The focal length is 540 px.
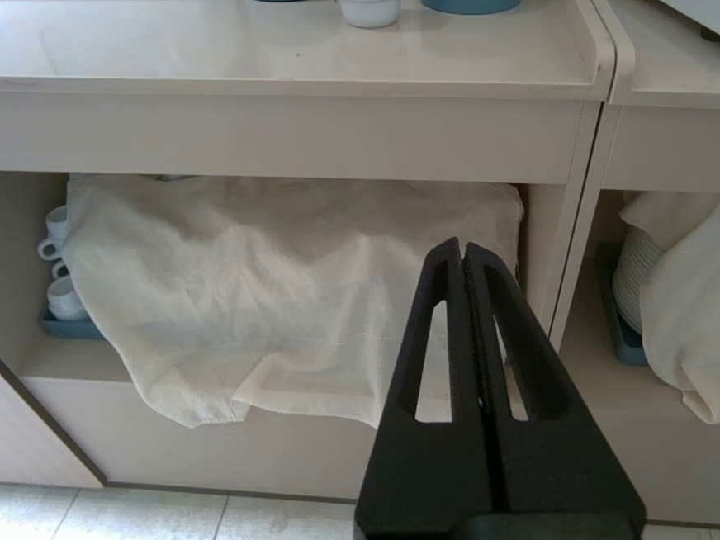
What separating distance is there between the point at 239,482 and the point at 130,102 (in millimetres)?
785

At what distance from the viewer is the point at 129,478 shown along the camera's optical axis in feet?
3.647

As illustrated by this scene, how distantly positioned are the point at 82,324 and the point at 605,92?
855 mm

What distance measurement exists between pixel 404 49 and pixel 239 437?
2.271ft

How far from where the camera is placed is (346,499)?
1046mm

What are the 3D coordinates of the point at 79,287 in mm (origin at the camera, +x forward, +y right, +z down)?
(857, -420, 27)

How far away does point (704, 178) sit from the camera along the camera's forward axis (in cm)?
47.2

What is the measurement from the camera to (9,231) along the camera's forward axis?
876 mm

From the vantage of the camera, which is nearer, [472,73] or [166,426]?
[472,73]

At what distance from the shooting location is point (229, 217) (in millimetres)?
800

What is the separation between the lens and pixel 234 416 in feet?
2.776

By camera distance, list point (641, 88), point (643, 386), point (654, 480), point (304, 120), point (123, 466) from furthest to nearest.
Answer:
point (123, 466) → point (654, 480) → point (643, 386) → point (304, 120) → point (641, 88)

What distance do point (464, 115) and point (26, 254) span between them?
0.764 meters

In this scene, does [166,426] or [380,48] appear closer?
[380,48]

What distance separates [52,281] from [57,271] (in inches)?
0.95

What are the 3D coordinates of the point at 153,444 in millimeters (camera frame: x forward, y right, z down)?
(994, -364, 313)

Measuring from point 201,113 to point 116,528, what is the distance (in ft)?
3.104

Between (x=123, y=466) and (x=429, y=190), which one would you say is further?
(x=123, y=466)

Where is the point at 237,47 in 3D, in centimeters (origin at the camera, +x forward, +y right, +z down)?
(54.4, -11.8, -21.8)

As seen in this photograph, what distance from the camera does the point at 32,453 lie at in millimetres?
1051

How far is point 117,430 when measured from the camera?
3.201 feet

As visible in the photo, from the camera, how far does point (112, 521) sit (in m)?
1.114

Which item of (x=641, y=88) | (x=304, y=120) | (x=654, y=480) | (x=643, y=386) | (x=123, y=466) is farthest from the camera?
(x=123, y=466)
